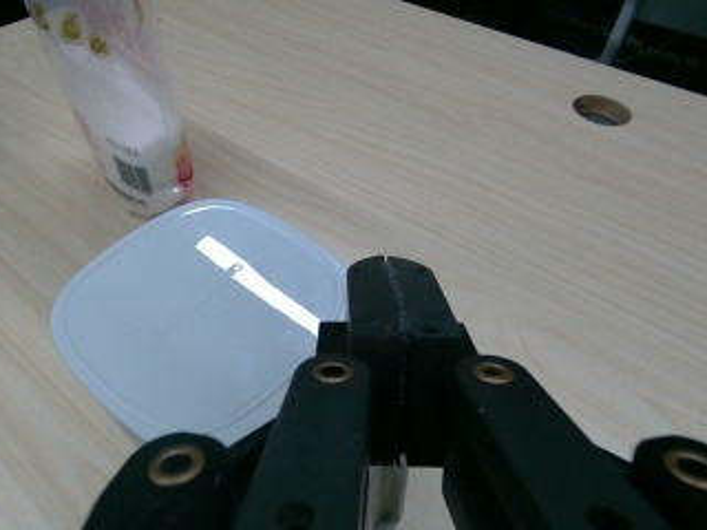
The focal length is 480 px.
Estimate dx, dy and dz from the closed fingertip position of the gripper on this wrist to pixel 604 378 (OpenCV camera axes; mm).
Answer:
(125, 53, 141)

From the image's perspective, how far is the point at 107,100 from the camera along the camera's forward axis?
0.797 feet

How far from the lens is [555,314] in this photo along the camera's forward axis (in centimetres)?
28.0

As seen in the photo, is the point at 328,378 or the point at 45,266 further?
the point at 45,266

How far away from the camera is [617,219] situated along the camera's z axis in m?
0.332

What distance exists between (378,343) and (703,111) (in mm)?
484

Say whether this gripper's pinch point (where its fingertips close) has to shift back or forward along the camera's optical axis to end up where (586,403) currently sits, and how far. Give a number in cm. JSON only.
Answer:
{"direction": "forward", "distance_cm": 13.2}

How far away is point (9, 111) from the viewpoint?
392 millimetres

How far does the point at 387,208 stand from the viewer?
1.088 ft

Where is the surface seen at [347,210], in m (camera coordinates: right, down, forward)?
(-0.004, -0.037, 0.328)

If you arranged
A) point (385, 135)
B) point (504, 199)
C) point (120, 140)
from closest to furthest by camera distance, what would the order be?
point (120, 140), point (504, 199), point (385, 135)

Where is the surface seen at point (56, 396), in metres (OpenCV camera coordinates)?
(-0.148, 0.066, 0.235)

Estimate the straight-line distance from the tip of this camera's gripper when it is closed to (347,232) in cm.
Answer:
20.4

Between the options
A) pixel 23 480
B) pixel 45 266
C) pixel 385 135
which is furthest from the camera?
pixel 385 135

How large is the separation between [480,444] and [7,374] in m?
0.267

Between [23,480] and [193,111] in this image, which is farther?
[193,111]

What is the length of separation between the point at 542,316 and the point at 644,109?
267mm

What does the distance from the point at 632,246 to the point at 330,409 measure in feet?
1.036

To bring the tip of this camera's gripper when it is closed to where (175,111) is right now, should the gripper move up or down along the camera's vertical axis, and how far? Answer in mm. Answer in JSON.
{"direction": "up", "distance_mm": 90}

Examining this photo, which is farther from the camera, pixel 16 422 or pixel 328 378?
pixel 16 422

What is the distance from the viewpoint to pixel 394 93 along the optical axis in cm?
42.6

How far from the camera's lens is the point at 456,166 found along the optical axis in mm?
364

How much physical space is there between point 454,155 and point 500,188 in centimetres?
4.7

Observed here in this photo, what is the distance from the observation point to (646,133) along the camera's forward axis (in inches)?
15.77

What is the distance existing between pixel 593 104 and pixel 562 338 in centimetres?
27.4

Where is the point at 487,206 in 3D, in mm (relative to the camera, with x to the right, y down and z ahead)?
(93, -41, 336)

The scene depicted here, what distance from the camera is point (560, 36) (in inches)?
70.30
